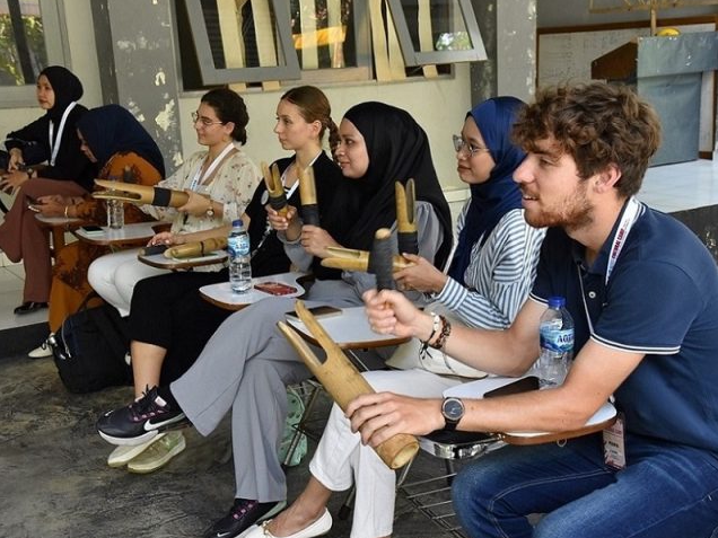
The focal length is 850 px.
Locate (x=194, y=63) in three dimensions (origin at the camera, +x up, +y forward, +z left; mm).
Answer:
(1351, 5575, 1080)

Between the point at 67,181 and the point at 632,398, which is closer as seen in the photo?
the point at 632,398

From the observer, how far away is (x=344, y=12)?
6.04 m

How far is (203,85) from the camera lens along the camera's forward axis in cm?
538

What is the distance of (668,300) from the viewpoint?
1485mm

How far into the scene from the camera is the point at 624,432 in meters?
1.69

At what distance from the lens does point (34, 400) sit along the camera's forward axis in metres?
3.58

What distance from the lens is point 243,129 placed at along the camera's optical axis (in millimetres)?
3563

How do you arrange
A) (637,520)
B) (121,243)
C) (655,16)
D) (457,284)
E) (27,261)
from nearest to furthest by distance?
1. (637,520)
2. (457,284)
3. (121,243)
4. (27,261)
5. (655,16)

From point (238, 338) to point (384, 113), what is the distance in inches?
34.5

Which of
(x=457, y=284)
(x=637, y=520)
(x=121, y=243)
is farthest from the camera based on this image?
(x=121, y=243)

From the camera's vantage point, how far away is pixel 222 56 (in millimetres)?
5224

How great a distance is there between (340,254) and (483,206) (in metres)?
0.50

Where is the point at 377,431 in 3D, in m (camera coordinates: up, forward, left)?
(-0.29, 1.49, -0.03)

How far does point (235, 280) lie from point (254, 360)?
0.36 metres

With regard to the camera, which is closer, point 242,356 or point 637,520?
point 637,520

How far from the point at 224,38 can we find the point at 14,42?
54.6 inches

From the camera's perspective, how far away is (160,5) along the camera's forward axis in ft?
15.7

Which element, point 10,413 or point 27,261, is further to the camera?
point 27,261

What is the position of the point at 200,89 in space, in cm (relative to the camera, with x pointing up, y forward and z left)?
(118, 556, 104)

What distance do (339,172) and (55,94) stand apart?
83.2 inches

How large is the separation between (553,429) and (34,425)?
244cm

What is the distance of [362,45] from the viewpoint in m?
6.13
